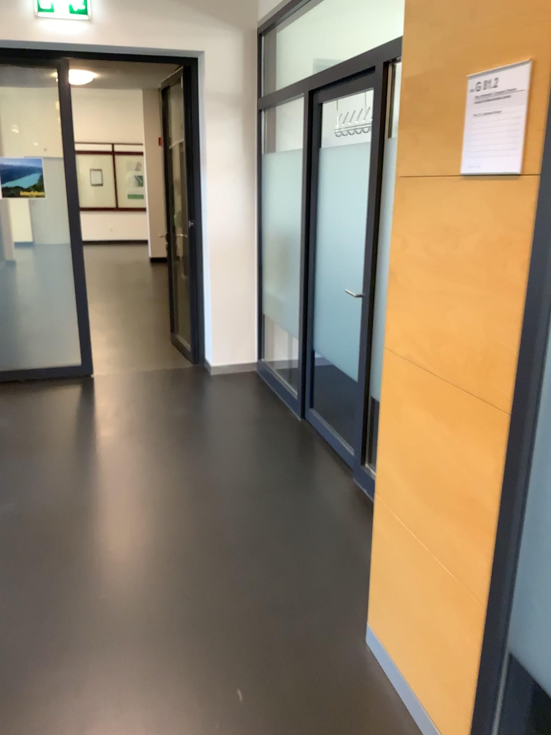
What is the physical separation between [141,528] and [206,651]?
86 cm

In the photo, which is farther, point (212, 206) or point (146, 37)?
point (212, 206)

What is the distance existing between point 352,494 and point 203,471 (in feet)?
2.77

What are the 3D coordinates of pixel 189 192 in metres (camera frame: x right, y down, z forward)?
(-0.67, -1.33, 4.89)

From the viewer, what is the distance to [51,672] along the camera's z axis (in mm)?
2023

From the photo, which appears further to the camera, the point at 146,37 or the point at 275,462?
the point at 146,37

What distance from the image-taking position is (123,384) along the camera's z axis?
481 cm

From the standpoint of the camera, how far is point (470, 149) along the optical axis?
4.50 feet

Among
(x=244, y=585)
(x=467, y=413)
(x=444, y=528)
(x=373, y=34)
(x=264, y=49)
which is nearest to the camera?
(x=467, y=413)

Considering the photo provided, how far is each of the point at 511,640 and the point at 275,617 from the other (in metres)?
1.06

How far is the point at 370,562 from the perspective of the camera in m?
2.09

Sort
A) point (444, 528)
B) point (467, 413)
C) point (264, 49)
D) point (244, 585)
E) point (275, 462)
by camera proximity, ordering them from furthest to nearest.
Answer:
1. point (264, 49)
2. point (275, 462)
3. point (244, 585)
4. point (444, 528)
5. point (467, 413)

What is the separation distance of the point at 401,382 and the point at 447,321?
0.97 feet

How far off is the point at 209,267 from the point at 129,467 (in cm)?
198

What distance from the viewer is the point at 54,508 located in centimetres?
303

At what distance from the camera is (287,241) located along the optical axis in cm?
494

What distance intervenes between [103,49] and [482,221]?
3828 mm

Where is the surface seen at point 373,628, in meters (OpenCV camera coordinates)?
(0.34, 0.93, 2.12)

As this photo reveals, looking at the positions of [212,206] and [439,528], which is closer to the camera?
[439,528]

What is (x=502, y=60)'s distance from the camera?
127 cm

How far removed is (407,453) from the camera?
178 centimetres

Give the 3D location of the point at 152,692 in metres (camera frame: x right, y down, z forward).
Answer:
(-0.39, 1.05, 1.95)

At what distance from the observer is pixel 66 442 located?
3.80 m
